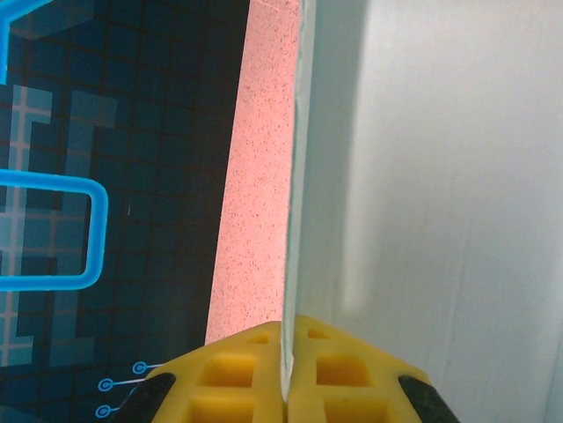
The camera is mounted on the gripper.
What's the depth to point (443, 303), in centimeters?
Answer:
14.5 centimeters
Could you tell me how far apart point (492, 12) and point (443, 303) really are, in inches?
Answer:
4.7 inches
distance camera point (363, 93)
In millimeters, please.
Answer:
151 millimeters
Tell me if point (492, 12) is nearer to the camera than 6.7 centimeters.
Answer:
No
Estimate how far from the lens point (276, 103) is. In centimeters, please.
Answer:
35.2 centimeters
